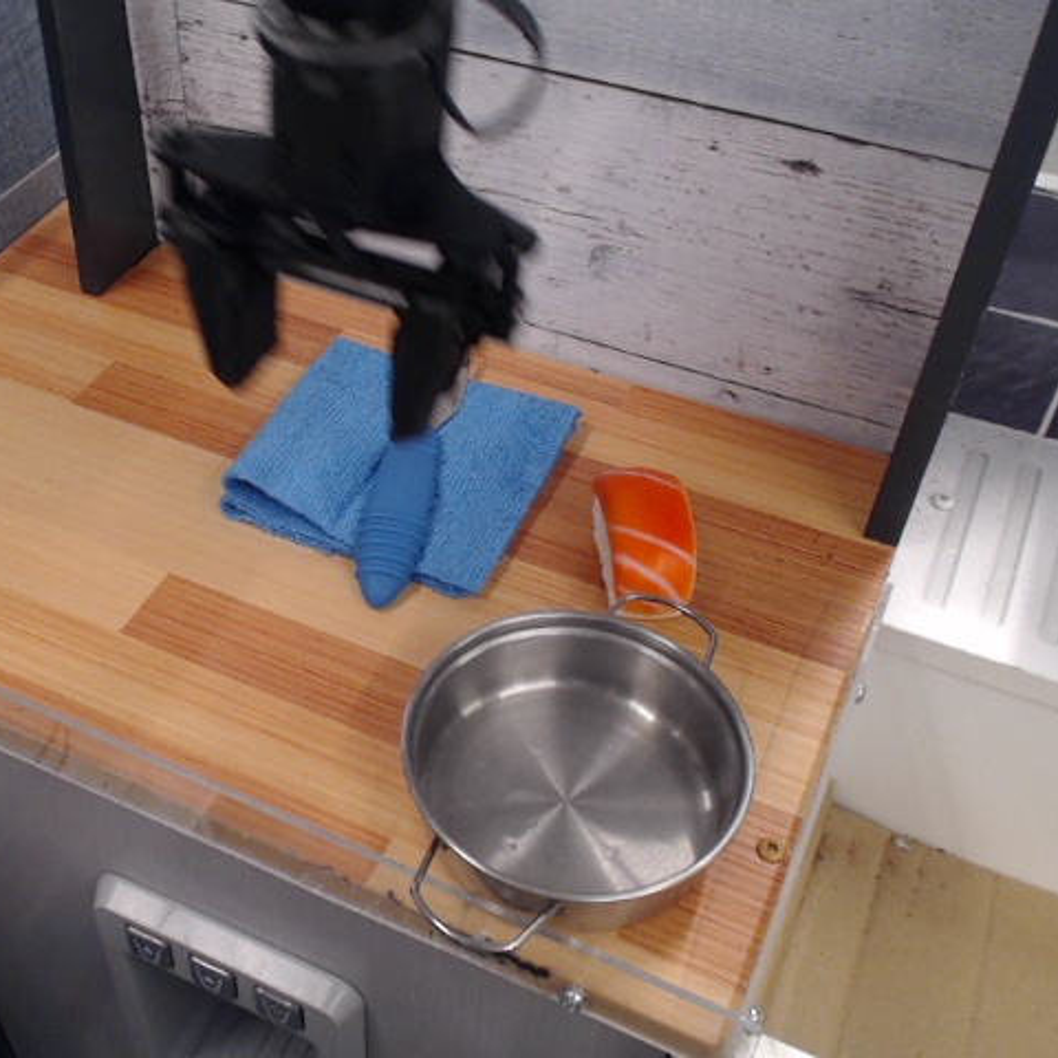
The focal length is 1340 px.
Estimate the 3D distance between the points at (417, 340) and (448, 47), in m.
0.07
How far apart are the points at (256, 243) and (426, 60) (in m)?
0.07
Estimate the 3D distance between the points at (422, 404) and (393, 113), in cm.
7.6
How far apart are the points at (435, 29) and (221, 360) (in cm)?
10.7
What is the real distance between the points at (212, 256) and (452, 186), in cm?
6.4
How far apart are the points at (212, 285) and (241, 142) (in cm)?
3.7
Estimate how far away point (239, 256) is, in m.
0.35
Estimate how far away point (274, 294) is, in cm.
38.1
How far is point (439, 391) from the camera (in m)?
0.35
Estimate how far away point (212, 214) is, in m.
0.35
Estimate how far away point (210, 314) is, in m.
0.36
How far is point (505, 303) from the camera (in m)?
0.33
